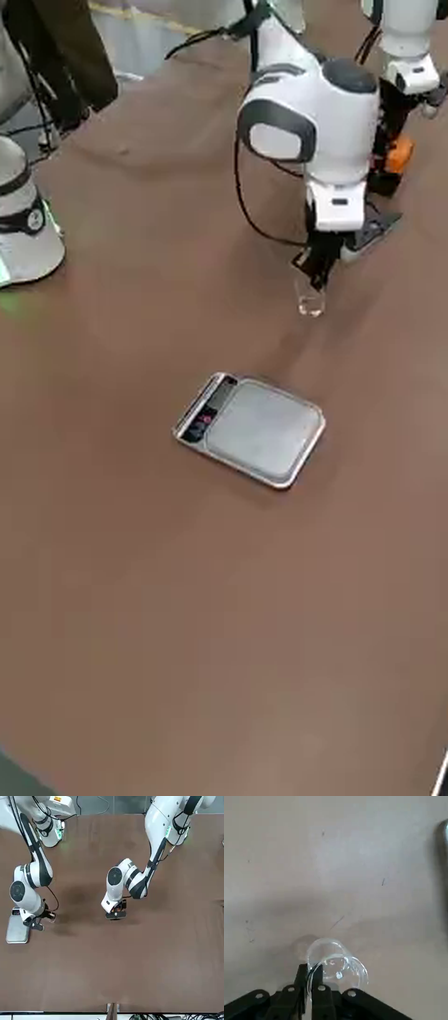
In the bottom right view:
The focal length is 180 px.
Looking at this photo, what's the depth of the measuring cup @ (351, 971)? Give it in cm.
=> 23.5
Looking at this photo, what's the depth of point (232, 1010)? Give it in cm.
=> 8.6
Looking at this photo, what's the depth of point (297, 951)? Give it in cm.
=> 25.3
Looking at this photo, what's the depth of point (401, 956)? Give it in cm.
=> 26.2
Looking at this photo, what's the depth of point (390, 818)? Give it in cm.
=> 23.3
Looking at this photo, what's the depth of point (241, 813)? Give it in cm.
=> 22.0
